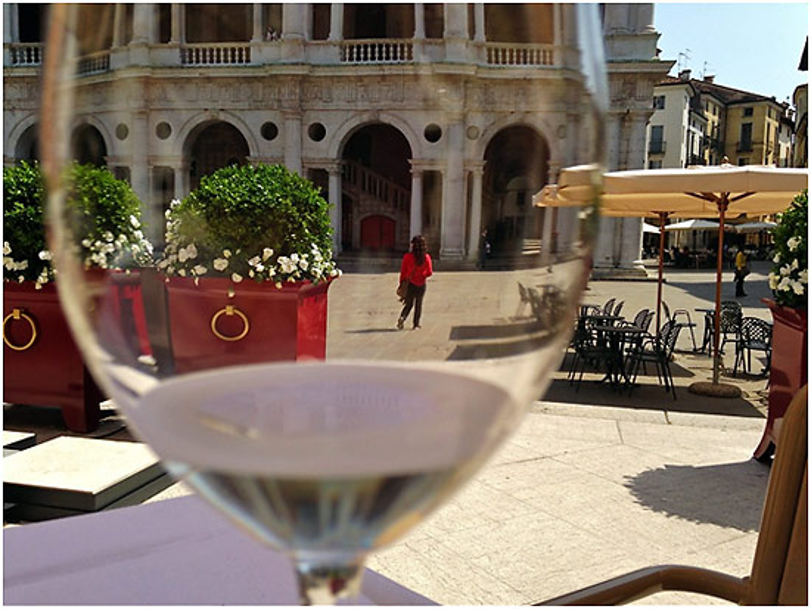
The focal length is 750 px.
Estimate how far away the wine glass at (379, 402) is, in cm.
35.8
